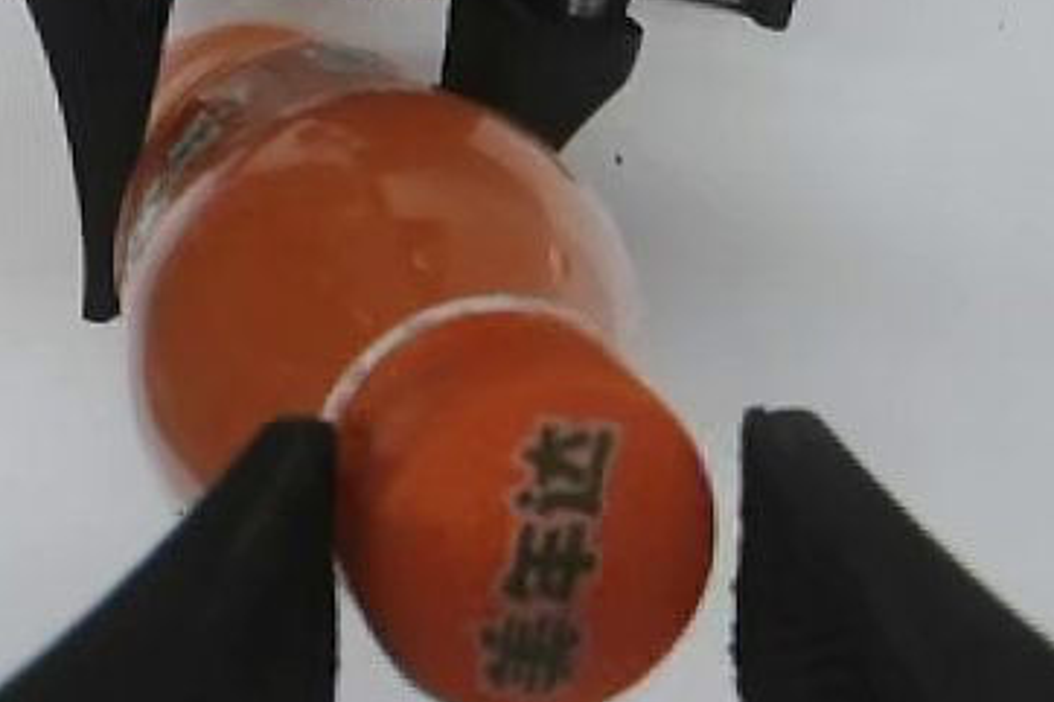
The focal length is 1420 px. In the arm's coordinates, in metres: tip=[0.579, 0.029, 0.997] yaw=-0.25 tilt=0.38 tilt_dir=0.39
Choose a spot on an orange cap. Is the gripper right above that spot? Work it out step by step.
Orange cap: pixel (543, 531)
Spot straight below the gripper: (549, 528)
Error right in the picture ≈ -0.003 m
Error up in the picture ≈ 0.004 m
Picture right, in the arm's axes = (cos(yaw), sin(yaw)) = (cos(-0.25), sin(-0.25)) = (0.969, -0.247)
Picture up, in the arm's axes = (-sin(yaw), cos(yaw)) = (0.247, 0.969)
Move = error right × picture right + error up × picture up = -0.003 × (0.969, -0.247) + 0.004 × (0.247, 0.969) = (-0.002, 0.005) m
Goal = tip + move = (0.579, 0.029) + (-0.002, 0.005) = (0.577, 0.034) m
Length of the move = √((-0.002)² + 0.005²) = 0.005 m
Lined up (within 0.02 m)? 0.005 < 0.02, so yes
